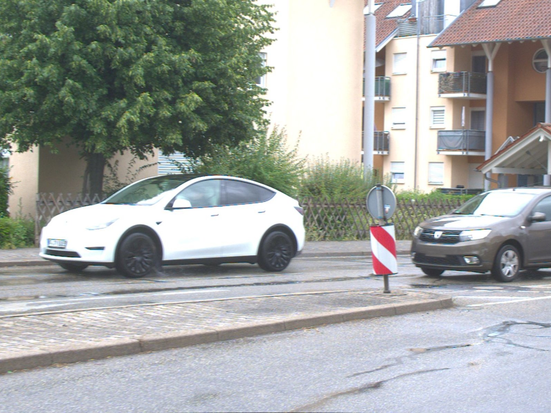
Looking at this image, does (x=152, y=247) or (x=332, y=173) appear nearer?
(x=152, y=247)

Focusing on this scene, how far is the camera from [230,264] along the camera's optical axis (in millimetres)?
19137

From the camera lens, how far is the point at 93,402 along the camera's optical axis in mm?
7786

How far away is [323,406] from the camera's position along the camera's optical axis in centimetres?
793

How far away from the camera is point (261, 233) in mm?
19466

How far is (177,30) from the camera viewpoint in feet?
79.2

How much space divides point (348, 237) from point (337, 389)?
19.8 meters

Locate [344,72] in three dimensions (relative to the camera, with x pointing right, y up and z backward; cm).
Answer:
(208, 405, -3578)

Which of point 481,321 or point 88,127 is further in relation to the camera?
point 88,127

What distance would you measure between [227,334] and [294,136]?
909 inches

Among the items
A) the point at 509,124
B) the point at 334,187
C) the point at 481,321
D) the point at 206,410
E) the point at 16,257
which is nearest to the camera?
the point at 206,410

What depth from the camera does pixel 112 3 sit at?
2237 centimetres

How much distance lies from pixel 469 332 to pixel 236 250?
7562mm

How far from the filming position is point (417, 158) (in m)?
59.6

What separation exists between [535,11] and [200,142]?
3364cm

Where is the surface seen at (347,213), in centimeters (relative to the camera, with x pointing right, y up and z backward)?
(172, -17, -2822)

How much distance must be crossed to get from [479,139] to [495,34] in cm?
499

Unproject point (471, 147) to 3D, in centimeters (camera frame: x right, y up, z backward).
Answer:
(933, 279, -5634)

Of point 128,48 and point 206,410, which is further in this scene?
point 128,48

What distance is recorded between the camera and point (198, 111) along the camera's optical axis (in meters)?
23.1

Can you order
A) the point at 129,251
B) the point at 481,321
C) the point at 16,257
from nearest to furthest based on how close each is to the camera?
the point at 481,321
the point at 129,251
the point at 16,257

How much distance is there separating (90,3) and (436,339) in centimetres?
1359

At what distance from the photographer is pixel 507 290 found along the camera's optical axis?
17.4 metres
